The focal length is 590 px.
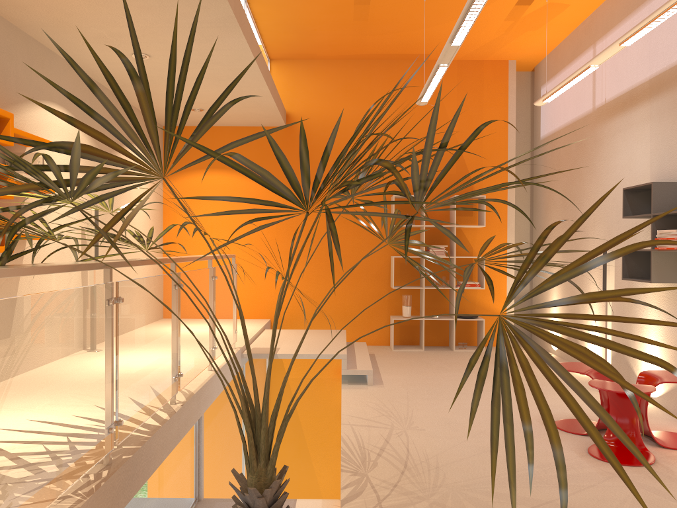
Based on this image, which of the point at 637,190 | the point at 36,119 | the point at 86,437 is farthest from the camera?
the point at 637,190

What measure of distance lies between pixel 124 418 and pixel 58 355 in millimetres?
751

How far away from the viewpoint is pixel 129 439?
295 centimetres

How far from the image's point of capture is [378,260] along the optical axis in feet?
26.0

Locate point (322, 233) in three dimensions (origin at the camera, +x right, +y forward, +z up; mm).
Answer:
(-219, 7914, 272)

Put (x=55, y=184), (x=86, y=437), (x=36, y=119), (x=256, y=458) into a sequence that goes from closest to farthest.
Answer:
(x=55, y=184) < (x=86, y=437) < (x=256, y=458) < (x=36, y=119)

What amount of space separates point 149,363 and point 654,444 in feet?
10.9

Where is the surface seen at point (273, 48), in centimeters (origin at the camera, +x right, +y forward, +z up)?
(-83, 747, 261)

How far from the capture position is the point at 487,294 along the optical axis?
7.91 m

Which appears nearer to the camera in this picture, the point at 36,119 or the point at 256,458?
the point at 256,458

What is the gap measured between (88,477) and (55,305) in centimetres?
86

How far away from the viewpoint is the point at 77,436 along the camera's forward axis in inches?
87.5

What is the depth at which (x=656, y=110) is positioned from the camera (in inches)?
196

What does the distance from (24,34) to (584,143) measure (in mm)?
5508

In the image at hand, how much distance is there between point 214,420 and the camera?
184 inches

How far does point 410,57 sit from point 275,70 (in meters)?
1.81

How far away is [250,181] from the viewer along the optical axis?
791 centimetres

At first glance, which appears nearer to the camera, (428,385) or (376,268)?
(428,385)

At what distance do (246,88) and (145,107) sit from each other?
14.2 ft

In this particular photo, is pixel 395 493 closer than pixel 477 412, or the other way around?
pixel 395 493

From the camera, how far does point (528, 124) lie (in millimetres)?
8379

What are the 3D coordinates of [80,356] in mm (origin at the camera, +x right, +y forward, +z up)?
(-990, 2253, -393)

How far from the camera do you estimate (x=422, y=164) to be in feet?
6.50
